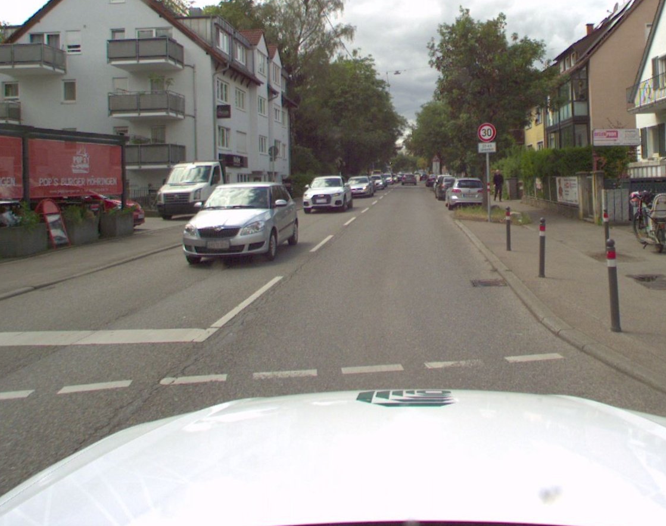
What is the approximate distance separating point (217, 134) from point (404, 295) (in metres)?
26.3

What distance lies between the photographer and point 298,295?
778 centimetres

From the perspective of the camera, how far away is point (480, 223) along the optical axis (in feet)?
57.2

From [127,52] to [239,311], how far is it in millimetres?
25824

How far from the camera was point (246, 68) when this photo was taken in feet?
121

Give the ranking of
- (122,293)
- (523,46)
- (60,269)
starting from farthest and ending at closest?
1. (523,46)
2. (60,269)
3. (122,293)

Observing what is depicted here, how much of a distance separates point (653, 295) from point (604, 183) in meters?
11.8

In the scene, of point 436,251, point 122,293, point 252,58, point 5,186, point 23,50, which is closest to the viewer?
point 122,293

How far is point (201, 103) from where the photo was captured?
101 ft

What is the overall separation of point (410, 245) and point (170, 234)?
7.70m

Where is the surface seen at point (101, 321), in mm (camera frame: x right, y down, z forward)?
(-2543, 602, 6995)

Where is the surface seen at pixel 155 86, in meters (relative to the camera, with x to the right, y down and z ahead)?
(-9.51, -9.48, 31.41)

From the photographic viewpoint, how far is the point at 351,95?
196 feet

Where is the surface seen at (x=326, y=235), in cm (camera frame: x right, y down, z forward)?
(-11, -76, 1541)

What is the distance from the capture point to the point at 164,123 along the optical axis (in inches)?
1234

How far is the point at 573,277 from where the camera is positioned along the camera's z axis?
322 inches

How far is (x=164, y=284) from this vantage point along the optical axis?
365 inches

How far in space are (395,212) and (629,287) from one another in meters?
15.7

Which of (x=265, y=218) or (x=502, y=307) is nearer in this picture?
(x=502, y=307)

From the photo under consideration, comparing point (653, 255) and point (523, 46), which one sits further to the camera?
point (523, 46)

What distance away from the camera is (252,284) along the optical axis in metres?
8.74

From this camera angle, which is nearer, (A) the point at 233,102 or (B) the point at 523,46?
(B) the point at 523,46

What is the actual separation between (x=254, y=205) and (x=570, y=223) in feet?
32.6
